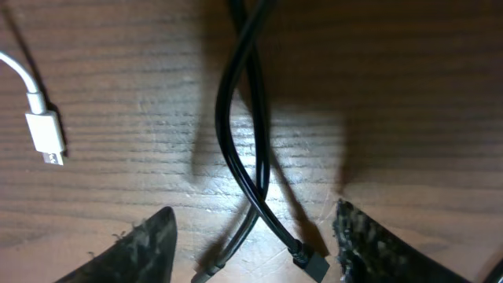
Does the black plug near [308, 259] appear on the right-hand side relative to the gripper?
yes
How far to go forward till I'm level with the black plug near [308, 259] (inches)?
0.4 in
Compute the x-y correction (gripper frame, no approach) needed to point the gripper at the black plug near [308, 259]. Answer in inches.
right: 1.1 in, down: 1.0 in
